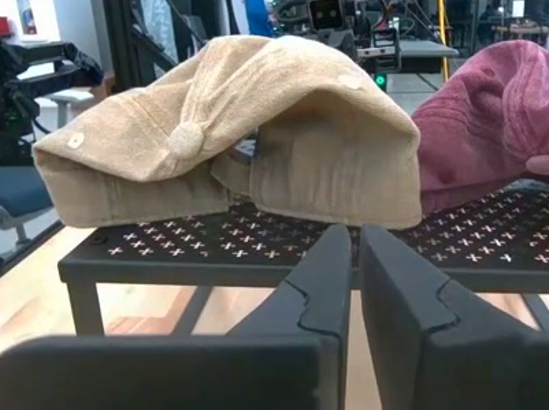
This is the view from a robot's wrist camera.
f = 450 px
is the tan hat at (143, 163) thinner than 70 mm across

no

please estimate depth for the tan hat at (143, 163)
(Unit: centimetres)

21.2 cm

